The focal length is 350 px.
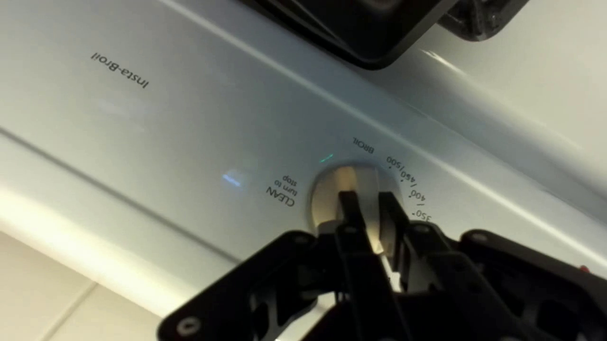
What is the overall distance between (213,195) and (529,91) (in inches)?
10.93

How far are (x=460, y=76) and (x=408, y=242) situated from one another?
232 millimetres

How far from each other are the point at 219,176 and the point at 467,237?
0.113 meters

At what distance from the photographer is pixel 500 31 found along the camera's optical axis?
27.4 cm

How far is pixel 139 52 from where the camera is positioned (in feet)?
0.594

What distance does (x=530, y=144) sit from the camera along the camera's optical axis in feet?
1.046

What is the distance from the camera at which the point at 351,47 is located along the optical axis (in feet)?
0.818

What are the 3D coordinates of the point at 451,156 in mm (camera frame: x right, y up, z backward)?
(88, 10, -210)

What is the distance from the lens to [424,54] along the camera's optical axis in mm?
298

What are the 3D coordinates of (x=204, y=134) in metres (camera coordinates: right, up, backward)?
(-0.051, 0.019, -0.176)

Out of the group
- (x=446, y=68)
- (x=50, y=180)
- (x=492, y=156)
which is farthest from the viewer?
(x=446, y=68)

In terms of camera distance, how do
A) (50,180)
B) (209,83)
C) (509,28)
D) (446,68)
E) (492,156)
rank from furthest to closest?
(446,68)
(509,28)
(492,156)
(209,83)
(50,180)

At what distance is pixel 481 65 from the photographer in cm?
29.4

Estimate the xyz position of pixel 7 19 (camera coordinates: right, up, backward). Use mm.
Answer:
(-145, 75, -170)

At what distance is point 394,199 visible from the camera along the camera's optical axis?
156 mm

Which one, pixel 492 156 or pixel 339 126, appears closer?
pixel 339 126

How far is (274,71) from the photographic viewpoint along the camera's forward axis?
0.649 ft

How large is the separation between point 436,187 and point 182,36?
0.166 meters

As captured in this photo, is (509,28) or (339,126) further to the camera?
(509,28)

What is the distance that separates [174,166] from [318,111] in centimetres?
8.3

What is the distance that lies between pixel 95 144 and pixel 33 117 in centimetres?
2.9

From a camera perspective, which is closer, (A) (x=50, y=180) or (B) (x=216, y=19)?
(A) (x=50, y=180)

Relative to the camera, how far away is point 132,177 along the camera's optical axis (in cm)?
16.2
